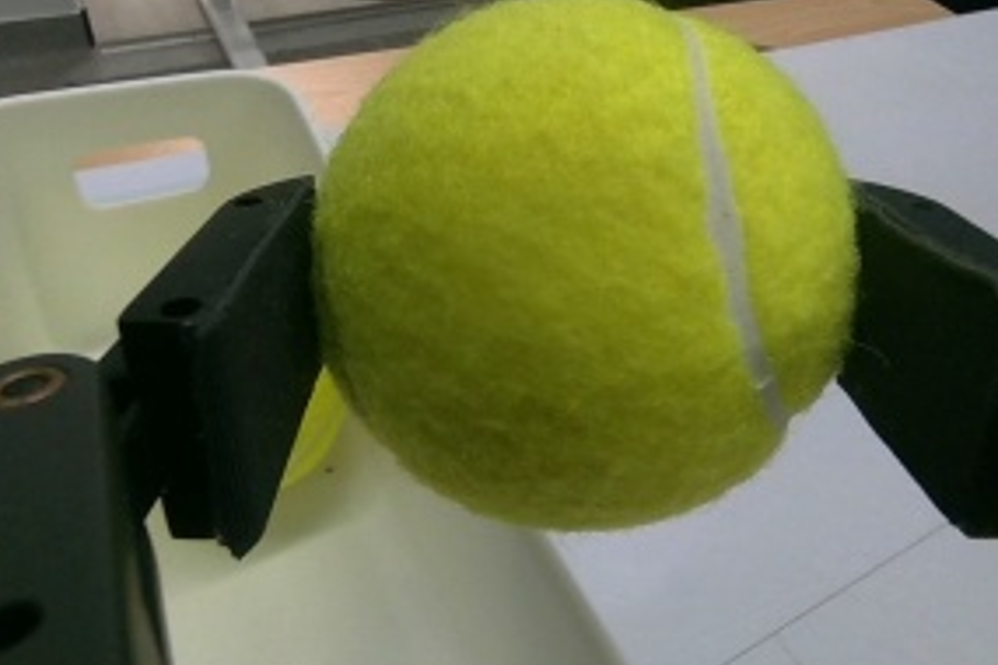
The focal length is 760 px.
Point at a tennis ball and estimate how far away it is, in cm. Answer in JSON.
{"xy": [583, 218], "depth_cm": 7.9}
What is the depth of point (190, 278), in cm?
8.1
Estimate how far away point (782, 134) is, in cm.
8.6
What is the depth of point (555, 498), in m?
0.09
